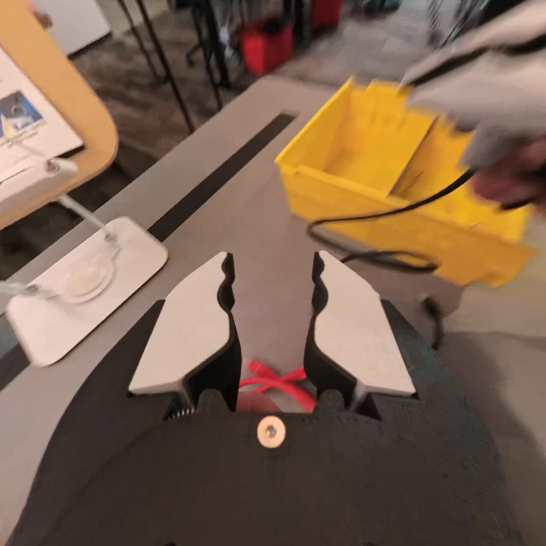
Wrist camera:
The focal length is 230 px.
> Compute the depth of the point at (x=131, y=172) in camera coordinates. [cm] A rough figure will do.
173
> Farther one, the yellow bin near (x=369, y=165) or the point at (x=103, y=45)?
point at (x=103, y=45)
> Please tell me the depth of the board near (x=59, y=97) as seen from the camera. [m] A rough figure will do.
0.23
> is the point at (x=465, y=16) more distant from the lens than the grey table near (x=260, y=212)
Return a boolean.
true
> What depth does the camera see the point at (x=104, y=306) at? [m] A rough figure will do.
0.34
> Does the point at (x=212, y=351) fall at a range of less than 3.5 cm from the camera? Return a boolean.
false
